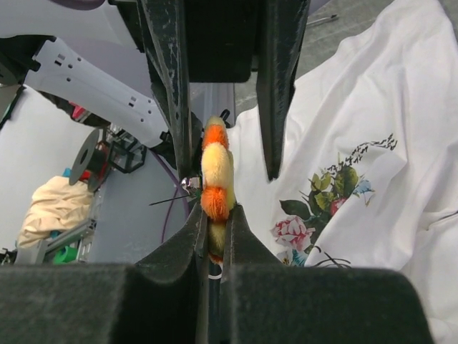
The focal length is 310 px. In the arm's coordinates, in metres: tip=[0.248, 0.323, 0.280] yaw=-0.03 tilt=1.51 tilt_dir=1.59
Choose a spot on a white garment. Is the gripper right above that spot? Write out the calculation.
White garment: at (393, 93)
Where the gripper would land: (393, 305)
Offset right in the picture ≈ 0.076 m
Offset up in the picture ≈ 0.255 m
Picture right, in the arm's axes = (cos(yaw), sin(yaw)) = (cos(-0.03), sin(-0.03)) = (1.000, -0.030)
Picture up, in the arm's axes = (-sin(yaw), cos(yaw)) = (0.030, 1.000)
Move = offset right × picture right + offset up × picture up = 0.076 × (1.000, -0.030) + 0.255 × (0.030, 1.000) = (0.084, 0.253) m
New position = tip + move = (0.248, 0.323) + (0.084, 0.253) = (0.332, 0.576) m
Length of the move = √(0.084² + 0.253²) = 0.267 m
Lined up (within 0.02 m)? 0.267 ≥ 0.02, so no
